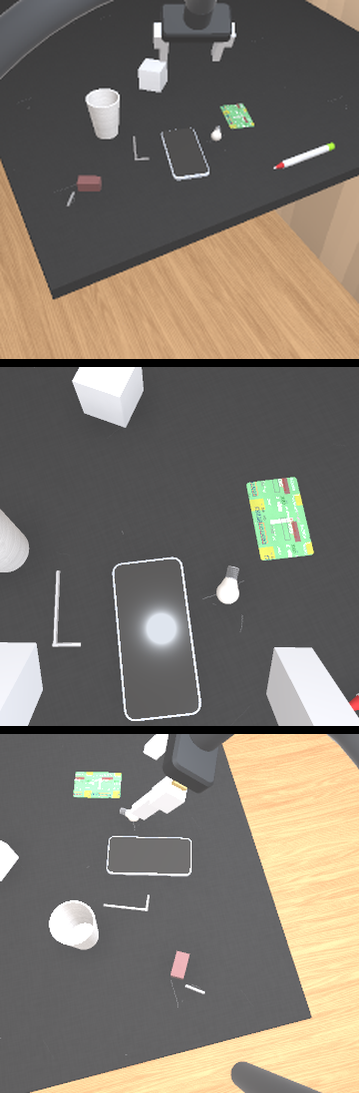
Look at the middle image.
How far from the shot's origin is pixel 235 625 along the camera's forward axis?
1.101 feet

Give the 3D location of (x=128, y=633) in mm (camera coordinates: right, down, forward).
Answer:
(-50, 84, 321)

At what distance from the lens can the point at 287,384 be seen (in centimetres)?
40.1

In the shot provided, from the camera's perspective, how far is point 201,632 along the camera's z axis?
1.090 ft

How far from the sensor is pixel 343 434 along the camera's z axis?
0.389 meters

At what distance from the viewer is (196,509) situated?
1.186 feet

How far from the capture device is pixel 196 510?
361 millimetres

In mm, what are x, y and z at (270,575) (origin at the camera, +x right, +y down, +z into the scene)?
(91, 30, 349)

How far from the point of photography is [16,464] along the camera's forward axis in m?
0.364

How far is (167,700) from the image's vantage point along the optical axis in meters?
0.309

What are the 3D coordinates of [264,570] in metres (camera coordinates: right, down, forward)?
(0.085, 0.025, 0.350)

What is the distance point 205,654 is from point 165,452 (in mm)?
218

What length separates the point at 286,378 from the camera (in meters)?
0.403

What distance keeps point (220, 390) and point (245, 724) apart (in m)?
0.354
